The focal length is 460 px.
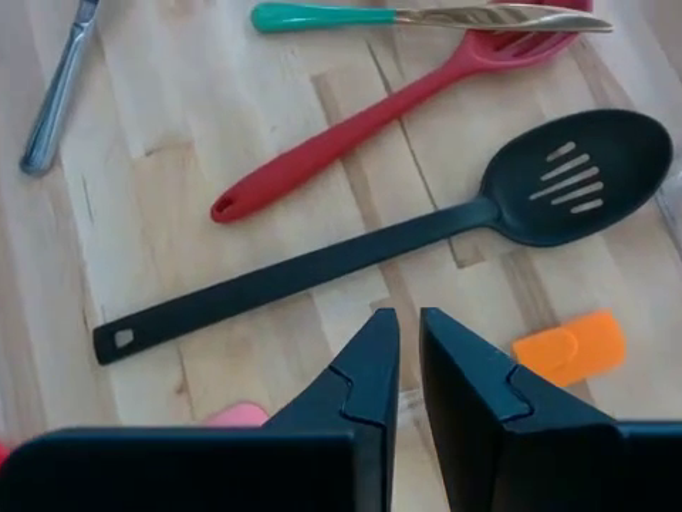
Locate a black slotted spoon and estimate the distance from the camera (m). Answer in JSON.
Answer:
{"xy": [385, 252], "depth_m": 0.262}

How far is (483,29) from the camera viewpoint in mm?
282

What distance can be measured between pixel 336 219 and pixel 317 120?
68 millimetres

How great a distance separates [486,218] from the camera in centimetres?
26.5

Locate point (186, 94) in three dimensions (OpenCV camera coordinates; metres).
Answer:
(-0.103, -0.109, 0.319)

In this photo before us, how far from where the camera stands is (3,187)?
1.060 feet

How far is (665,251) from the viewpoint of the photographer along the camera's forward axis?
0.848ft

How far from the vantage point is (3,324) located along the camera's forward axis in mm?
304

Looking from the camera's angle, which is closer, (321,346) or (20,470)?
(20,470)

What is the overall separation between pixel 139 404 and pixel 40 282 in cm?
10.4

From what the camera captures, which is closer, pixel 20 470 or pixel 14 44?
pixel 20 470

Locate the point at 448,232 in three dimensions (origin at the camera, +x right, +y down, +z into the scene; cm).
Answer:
(6.2, -1.4, 26.3)

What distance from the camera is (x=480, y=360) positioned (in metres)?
0.08

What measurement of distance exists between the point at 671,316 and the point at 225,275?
26.4 cm

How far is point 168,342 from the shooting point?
0.29 m

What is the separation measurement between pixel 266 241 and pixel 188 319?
0.07 m

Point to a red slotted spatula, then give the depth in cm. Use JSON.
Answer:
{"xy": [388, 105], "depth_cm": 28.5}

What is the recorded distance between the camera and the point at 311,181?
29.5 centimetres

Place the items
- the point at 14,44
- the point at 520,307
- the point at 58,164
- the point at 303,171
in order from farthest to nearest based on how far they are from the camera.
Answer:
the point at 14,44 > the point at 58,164 > the point at 303,171 > the point at 520,307
